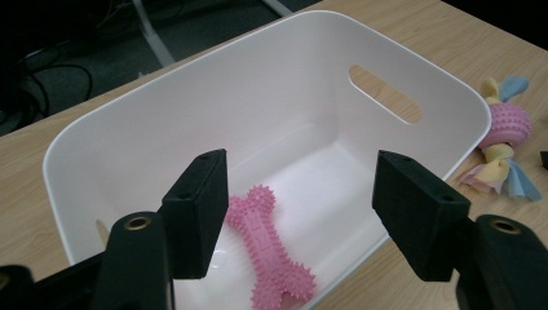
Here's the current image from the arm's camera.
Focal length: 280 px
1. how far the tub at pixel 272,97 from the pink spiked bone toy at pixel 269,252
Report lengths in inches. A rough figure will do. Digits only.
6
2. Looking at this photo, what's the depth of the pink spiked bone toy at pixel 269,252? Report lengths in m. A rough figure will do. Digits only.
0.25
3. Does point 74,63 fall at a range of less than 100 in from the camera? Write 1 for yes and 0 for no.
1
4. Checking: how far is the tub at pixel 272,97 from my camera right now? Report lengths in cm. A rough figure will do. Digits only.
30
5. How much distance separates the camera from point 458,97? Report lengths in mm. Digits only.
204
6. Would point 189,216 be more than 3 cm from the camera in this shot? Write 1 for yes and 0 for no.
1
